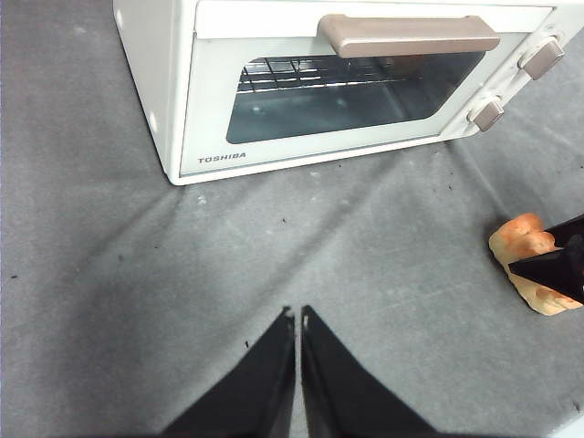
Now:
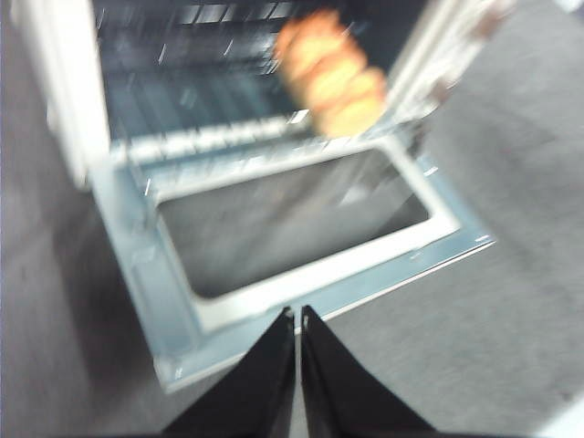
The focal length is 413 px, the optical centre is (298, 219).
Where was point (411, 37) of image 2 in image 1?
[470, 70]
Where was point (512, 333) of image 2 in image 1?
[533, 345]
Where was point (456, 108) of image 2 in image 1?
[498, 128]
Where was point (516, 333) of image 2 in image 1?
[537, 345]
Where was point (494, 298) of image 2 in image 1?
[519, 312]
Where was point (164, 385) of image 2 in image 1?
hidden
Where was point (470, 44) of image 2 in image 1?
[522, 76]
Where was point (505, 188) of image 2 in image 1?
[538, 209]
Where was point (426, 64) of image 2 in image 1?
[479, 92]
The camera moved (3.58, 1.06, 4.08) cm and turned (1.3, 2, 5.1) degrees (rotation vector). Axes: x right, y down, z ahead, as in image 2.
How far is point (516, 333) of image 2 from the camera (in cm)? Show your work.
Same point in image 1: (537, 345)
Lens distortion: small
With the camera's turn undone = (537, 345) rotated by (-1.3, -2, -5.1) degrees = (530, 332)
Disparity in x = 530 - 516 = 14 px
Pixels from centre = 530 - 298 = 232 px
Depth = (focal length · move right - pixels from centre · move ahead) / disparity = (413 · 3.58 - 232 · 4.08) / 14 = (1478.54 - 946.56) / 14 = 531.98 / 14 = 38.0 cm
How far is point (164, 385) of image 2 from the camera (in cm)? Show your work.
Same point in image 1: hidden, so can't triangulate
Depth ≈ 22.9 cm
